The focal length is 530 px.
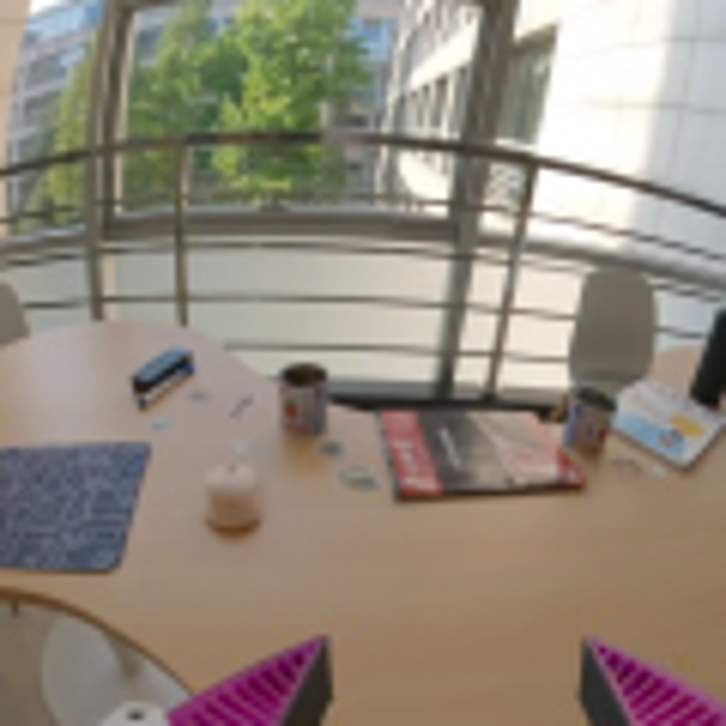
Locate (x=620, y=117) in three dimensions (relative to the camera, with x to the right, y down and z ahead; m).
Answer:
(1.048, -1.129, 1.943)

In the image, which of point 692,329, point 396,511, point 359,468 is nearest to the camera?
point 396,511

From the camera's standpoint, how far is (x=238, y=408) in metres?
0.838

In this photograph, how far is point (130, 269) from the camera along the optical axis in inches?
81.92

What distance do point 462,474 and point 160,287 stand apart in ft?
5.892

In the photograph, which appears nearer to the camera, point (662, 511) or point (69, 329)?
point (662, 511)

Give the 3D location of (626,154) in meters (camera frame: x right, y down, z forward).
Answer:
(1.101, -0.978, 2.012)

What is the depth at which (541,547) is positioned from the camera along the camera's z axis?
0.583 meters

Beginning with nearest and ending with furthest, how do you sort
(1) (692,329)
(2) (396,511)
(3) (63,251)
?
(2) (396,511) → (3) (63,251) → (1) (692,329)

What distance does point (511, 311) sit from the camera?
6.847 ft

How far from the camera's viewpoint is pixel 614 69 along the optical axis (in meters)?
1.859

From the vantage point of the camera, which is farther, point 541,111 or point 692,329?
point 692,329

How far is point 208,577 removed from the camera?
526 mm

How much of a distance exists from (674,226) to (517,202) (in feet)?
2.505

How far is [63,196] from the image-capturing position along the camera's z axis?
1914 millimetres

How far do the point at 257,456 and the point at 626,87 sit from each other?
7.196ft

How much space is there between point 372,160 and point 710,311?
66.47 inches

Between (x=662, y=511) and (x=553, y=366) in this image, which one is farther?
(x=553, y=366)

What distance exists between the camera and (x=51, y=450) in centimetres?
70.6

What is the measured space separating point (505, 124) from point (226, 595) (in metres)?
1.930

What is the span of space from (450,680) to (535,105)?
202.9 cm

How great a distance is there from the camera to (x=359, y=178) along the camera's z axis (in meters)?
1.960

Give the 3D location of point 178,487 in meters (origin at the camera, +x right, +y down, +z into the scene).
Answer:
(-0.248, 0.152, 0.657)
